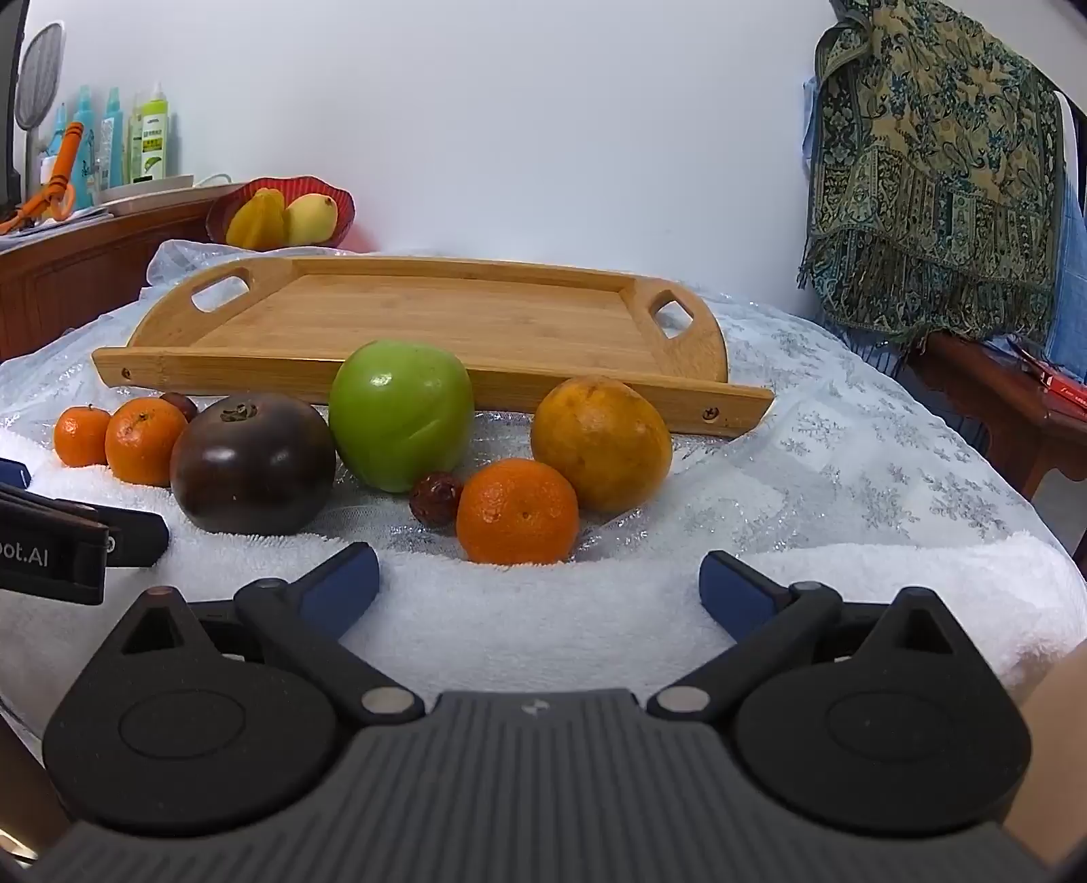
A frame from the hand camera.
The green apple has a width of 54 mm.
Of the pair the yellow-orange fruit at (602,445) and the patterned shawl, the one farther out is the patterned shawl.
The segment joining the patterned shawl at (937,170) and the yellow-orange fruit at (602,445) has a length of 825 mm.
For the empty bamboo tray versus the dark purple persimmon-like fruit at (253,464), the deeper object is the empty bamboo tray.
